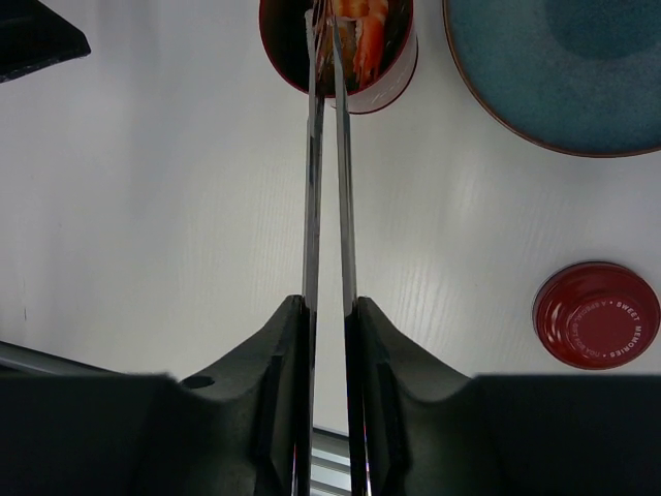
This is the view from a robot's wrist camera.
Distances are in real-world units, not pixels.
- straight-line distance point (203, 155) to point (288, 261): 0.119 metres
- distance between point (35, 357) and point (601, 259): 0.572 metres
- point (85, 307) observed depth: 0.423 metres
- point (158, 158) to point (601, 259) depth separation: 0.061 metres
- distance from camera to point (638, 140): 0.258 metres
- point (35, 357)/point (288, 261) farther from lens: Point (35, 357)
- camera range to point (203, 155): 0.354 metres
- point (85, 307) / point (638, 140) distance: 0.505 metres
